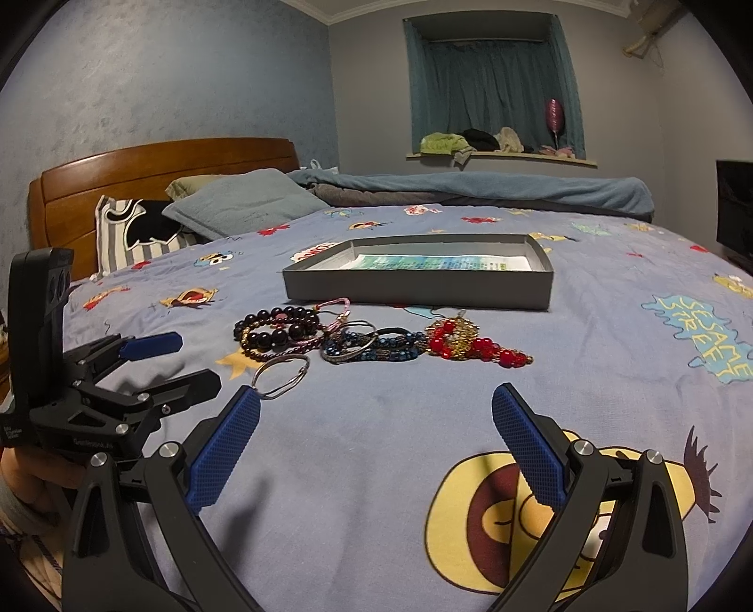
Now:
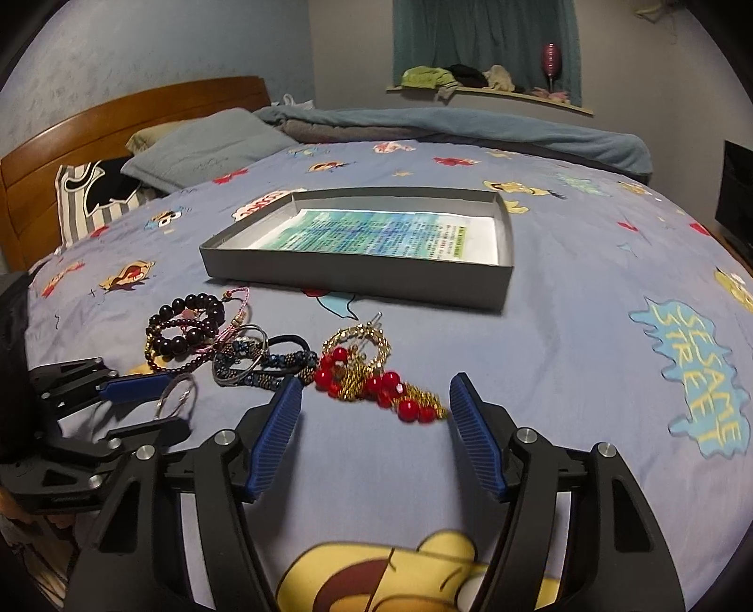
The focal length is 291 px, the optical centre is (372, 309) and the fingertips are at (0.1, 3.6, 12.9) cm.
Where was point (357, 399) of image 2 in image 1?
[464, 358]
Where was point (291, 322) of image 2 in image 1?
[387, 322]
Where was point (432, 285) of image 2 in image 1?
[497, 292]
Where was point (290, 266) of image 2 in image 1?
[379, 282]
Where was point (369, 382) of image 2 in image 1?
[473, 344]
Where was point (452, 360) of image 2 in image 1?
[522, 334]
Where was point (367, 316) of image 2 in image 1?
[452, 314]
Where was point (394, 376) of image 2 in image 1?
[488, 340]
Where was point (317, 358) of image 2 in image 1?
[426, 336]
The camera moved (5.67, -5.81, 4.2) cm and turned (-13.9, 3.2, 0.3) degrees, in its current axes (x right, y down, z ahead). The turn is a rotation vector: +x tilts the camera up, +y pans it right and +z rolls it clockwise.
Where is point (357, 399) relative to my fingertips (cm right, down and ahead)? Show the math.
Match in image 1: (464, 358)
Lens distortion: small
Without the rotation = (464, 358) rotated by (13.9, -3.2, -0.3) degrees = (446, 286)
Parallax in y = 286 - 399 = -113 px
Pixels from centre = 286 - 309 = -23 px
Depth = (focal length · move down - pixels from centre · move ahead) / parallax = (291 · (-5.81) - (-23) · 4.2) / (-113) = (-1690.71 - (-96.6)) / (-113) = -1594.11 / (-113) = 14.1 cm
Right of the camera ≈ -0.8 cm
Down from the camera ≈ 4.5 cm
Offset = (right, down, depth) - fingertips = (-0.8, 4.5, 14.1) - (0.1, 3.6, 12.9) = (-0.9, 0.9, 1.2) cm
If I closed now, would that point be between the fingertips? maybe
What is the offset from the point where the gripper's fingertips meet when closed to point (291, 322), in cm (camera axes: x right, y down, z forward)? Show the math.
Match in image 1: (387, 322)
Lens distortion: small
Without the rotation = (387, 322) rotated by (13.9, -3.2, -0.3) degrees = (371, 251)
Parallax in x = 371 - 291 = 80 px
Pixels from centre = 371 - 372 = -1 px
Depth = (focal length · move right - pixels from centre · move ahead) / parallax = (291 · 5.67 - (-1) · 4.2) / 80 = (1649.97 - (-4.2)) / 80 = 1654.17 / 80 = 20.7 cm
Right of the camera ≈ -5.9 cm
Down from the camera ≈ 0.9 cm
Offset = (right, down, depth) - fingertips = (-5.9, 0.9, 20.7) - (0.1, 3.6, 12.9) = (-6.0, -2.7, 7.8) cm
If I closed now, would that point be between the fingertips? no
